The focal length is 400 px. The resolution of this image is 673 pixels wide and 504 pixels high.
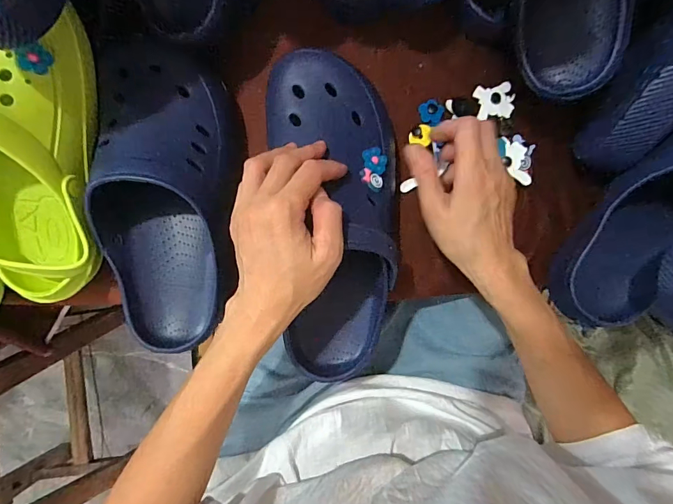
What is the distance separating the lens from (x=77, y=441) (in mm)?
901

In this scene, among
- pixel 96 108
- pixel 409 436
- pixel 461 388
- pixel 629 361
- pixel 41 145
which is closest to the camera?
pixel 41 145

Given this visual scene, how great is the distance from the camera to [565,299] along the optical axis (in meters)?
0.396

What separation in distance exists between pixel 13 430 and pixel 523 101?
1.381m

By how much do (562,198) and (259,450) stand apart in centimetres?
41.5

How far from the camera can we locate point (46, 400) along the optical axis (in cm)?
110.9

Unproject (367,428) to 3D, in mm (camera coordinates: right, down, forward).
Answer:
(33, 180, 414)

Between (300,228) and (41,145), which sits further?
(41,145)

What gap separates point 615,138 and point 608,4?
0.108 metres

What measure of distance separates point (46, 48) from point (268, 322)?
0.281 metres

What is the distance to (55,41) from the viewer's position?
12.92 inches

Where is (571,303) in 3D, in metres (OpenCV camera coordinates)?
(0.228, 0.050, 0.389)

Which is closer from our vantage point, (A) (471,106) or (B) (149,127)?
(B) (149,127)

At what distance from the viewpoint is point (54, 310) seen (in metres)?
0.532

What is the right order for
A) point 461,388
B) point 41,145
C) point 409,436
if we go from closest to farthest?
1. point 41,145
2. point 409,436
3. point 461,388

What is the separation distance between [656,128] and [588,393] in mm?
235

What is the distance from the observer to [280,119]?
1.172 feet

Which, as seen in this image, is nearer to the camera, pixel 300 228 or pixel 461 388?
pixel 300 228

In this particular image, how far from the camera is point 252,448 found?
1.420ft

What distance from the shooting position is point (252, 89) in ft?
1.367

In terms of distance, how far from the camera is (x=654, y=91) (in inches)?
12.85

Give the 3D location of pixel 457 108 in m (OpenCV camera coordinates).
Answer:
(0.125, -0.149, 0.415)

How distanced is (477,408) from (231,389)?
312 millimetres
